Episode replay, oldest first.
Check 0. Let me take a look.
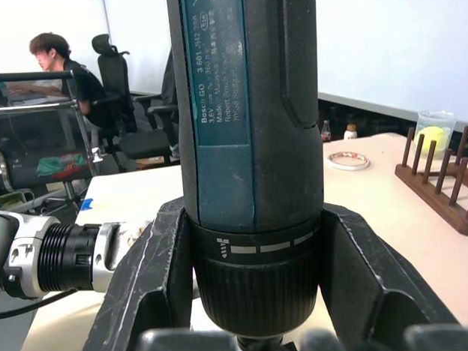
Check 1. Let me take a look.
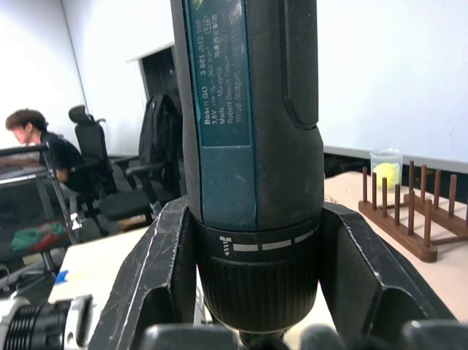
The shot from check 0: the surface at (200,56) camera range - 6.6 centimetres.
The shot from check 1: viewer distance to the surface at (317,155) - 7.3 centimetres.
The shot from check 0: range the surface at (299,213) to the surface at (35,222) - 26.8 centimetres.
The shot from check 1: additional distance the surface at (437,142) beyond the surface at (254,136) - 72.2 centimetres.
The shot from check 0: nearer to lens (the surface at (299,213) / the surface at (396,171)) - The surface at (299,213).
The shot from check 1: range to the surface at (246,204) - 6.9 centimetres.
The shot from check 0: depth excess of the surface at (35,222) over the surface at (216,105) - 19.0 centimetres.
